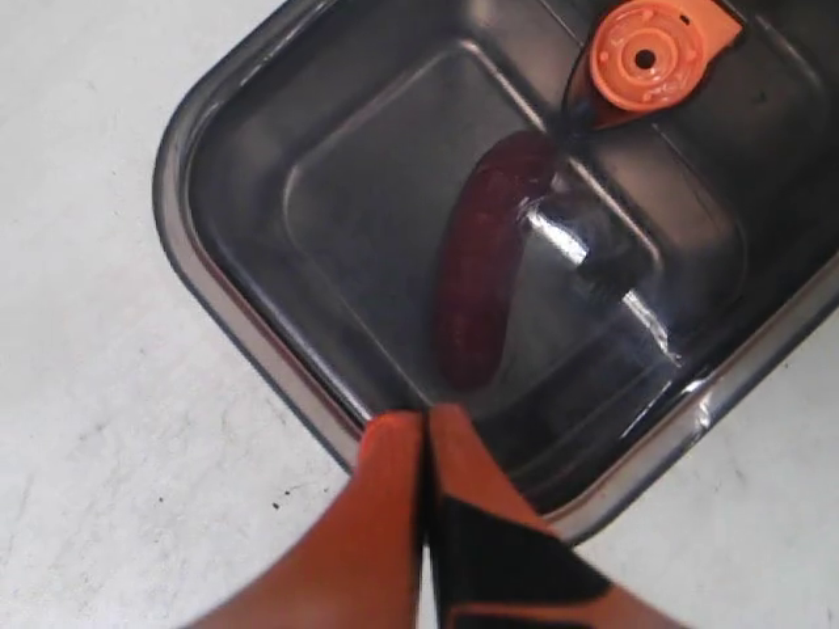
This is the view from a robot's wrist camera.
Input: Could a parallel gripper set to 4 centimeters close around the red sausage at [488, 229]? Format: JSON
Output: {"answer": true}
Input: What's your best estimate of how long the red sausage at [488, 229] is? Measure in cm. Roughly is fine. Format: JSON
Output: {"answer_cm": 9}
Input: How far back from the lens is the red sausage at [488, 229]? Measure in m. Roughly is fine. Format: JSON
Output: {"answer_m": 0.22}
